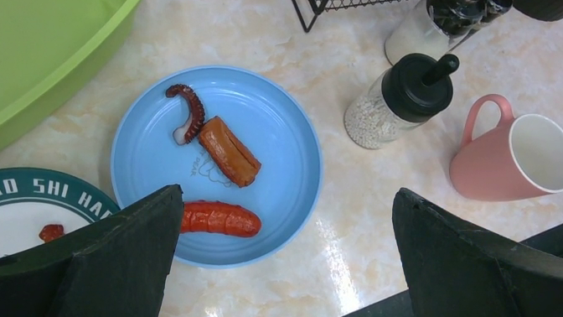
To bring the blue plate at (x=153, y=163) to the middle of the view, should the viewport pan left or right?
left
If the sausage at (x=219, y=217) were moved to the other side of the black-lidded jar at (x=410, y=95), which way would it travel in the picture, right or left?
right
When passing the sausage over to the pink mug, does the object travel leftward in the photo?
no
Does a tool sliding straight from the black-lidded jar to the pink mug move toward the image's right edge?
yes
